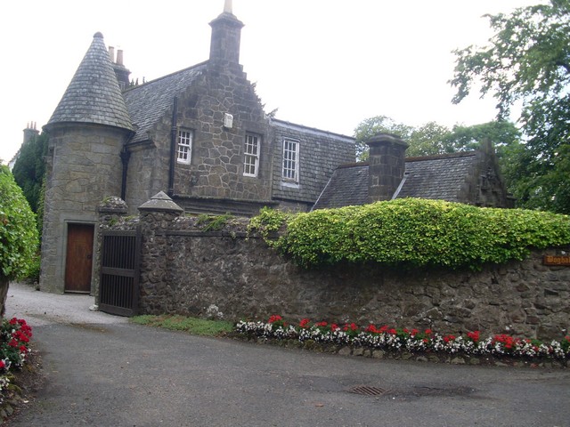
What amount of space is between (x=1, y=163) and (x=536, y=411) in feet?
24.5

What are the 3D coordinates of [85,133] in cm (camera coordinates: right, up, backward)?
(-689, 276, -2120)

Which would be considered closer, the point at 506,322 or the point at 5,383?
the point at 5,383

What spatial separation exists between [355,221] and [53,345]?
18.7 ft

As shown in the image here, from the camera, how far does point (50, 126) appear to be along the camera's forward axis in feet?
70.1

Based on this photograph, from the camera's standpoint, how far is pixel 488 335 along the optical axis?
10.7 meters

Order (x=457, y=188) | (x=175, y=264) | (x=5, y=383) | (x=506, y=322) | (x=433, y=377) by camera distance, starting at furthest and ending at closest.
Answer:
(x=457, y=188) → (x=175, y=264) → (x=506, y=322) → (x=433, y=377) → (x=5, y=383)

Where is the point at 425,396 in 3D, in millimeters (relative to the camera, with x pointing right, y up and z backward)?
(1760, -2297, -7691)

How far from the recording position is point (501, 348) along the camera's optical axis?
404 inches

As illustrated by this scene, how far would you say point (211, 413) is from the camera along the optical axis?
22.1ft

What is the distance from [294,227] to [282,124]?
13.9m

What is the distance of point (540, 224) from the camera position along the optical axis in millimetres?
10727

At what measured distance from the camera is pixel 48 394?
7230 mm

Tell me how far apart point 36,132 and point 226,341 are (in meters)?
26.7

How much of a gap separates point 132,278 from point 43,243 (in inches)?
309

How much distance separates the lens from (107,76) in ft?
72.9

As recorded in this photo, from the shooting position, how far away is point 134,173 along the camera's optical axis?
21500mm

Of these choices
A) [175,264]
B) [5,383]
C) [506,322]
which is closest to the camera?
[5,383]

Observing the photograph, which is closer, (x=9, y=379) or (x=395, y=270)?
(x=9, y=379)

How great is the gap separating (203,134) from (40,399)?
1573 centimetres

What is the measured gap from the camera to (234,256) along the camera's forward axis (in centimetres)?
1338

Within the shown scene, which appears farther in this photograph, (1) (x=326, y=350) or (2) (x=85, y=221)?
(2) (x=85, y=221)

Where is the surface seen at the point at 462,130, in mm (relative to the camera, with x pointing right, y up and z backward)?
(12702, 5953, -43812)
